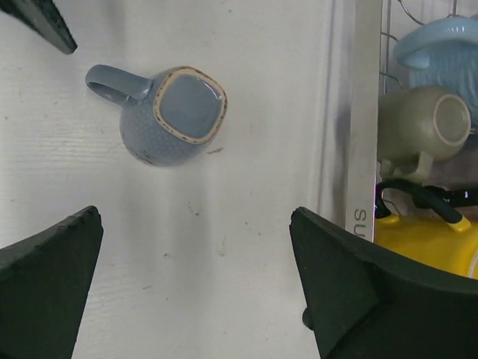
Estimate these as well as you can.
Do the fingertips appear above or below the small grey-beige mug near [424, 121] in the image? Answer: Below
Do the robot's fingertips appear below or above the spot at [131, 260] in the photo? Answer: Above
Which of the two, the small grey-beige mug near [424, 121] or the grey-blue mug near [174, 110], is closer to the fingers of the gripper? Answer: The grey-blue mug
